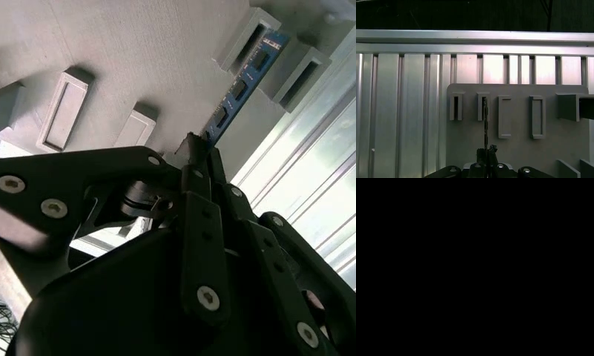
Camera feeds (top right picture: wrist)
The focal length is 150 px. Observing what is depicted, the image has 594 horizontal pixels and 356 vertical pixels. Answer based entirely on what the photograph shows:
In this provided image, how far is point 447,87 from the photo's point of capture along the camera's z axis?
0.700 feet

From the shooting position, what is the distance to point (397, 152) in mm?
215

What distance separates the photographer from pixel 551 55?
0.223m

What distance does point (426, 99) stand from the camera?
218mm

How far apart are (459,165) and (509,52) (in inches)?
7.12

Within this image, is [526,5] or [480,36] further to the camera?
[526,5]

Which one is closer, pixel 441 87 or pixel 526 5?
pixel 441 87

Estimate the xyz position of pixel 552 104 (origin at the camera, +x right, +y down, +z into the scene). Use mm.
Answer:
(114, 19, 213)

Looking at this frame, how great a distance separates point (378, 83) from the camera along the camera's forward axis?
0.714 ft

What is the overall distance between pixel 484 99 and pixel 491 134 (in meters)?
0.056

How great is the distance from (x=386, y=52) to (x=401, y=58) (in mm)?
23

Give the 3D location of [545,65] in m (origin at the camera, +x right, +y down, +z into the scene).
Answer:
(0.107, -0.039, 0.221)

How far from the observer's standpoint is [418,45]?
0.220 metres

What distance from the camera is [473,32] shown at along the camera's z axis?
8.70 inches

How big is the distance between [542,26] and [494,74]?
101.8cm

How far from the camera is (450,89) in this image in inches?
8.36

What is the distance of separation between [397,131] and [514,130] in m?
0.171

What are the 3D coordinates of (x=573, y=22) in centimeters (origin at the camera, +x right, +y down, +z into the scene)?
(71.2, -49.2, 104.9)

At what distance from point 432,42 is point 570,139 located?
0.249m

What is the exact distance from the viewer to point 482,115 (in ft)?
0.643

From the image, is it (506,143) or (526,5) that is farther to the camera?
(526,5)
